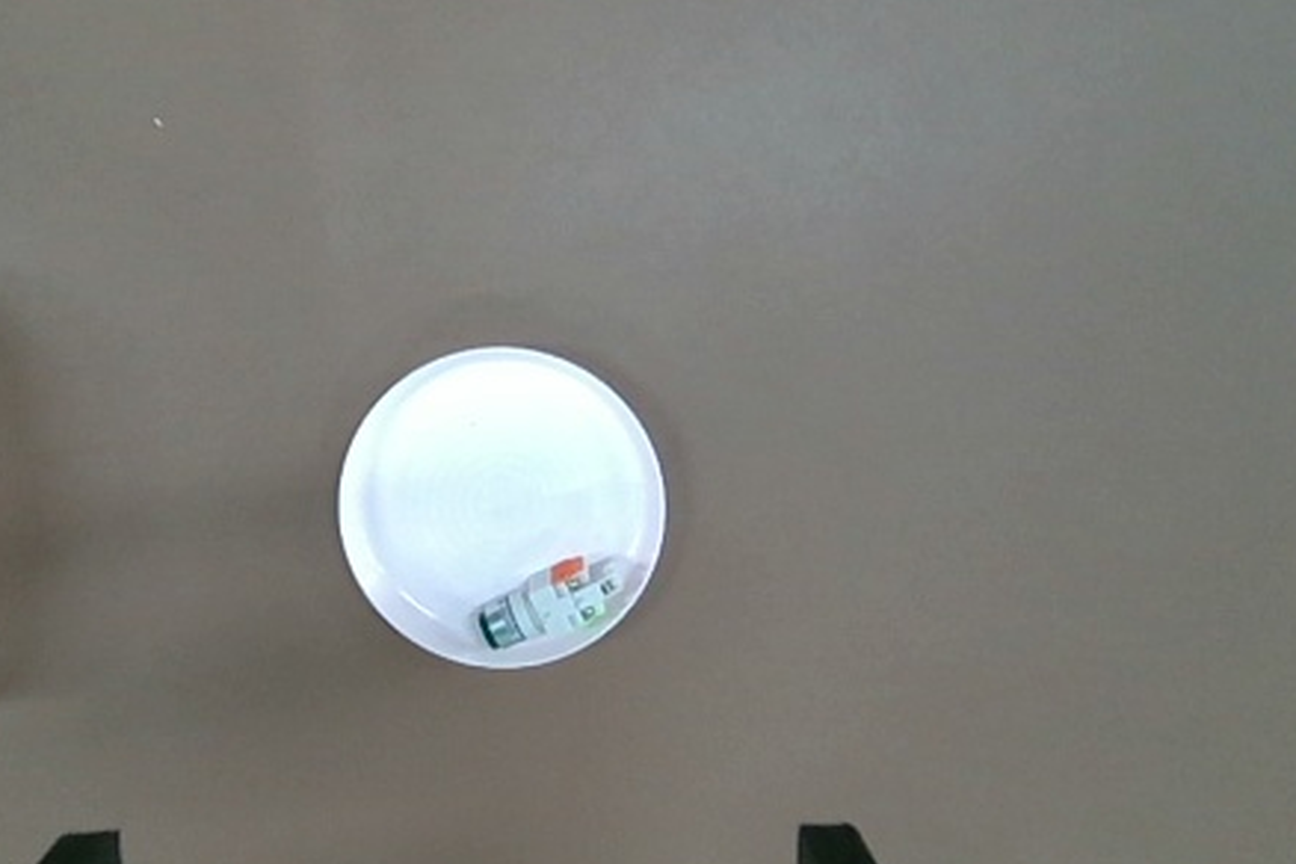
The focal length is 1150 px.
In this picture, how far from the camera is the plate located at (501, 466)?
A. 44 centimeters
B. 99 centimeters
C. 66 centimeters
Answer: C
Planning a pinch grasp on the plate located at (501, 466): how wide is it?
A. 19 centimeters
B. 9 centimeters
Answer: A
